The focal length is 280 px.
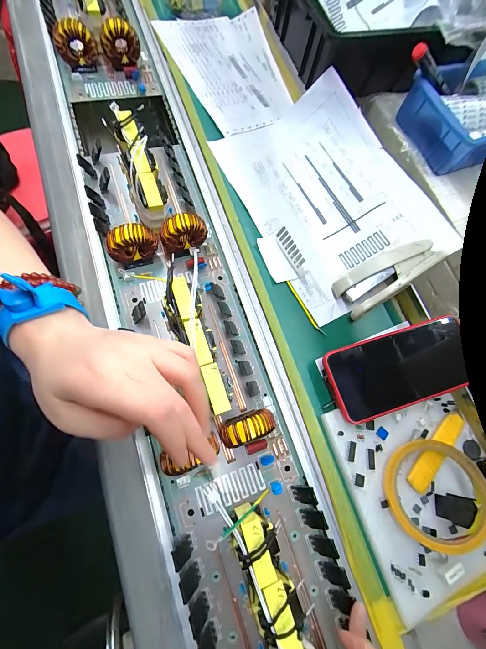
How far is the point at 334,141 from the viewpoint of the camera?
0.39 meters

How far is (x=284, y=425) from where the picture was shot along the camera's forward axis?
0.998 ft

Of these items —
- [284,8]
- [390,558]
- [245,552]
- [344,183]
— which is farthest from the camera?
[284,8]

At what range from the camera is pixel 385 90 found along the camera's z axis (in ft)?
1.41

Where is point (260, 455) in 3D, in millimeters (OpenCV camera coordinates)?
(18, 135, 292)

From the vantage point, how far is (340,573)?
9.92 inches

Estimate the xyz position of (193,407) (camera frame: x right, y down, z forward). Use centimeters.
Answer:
(-3.1, 5.2, 17.8)

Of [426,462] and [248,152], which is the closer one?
[426,462]

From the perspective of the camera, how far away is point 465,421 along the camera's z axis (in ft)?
1.03

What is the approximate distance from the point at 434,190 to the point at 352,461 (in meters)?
0.37

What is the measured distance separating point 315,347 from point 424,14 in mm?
473

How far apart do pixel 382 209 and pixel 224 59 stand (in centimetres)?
36.2

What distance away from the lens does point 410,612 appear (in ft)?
0.82

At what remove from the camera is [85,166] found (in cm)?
35.0

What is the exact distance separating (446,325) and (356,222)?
0.26 meters

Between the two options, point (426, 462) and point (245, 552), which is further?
point (426, 462)

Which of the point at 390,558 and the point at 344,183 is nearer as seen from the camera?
the point at 390,558

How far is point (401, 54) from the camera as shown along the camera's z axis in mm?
375

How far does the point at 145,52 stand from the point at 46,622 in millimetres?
1518

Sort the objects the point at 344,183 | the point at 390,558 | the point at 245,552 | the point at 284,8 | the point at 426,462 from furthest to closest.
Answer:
the point at 284,8 → the point at 344,183 → the point at 426,462 → the point at 390,558 → the point at 245,552

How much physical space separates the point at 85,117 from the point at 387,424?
584mm

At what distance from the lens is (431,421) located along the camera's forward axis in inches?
12.21

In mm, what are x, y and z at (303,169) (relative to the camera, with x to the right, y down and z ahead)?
(86, -219, 401)
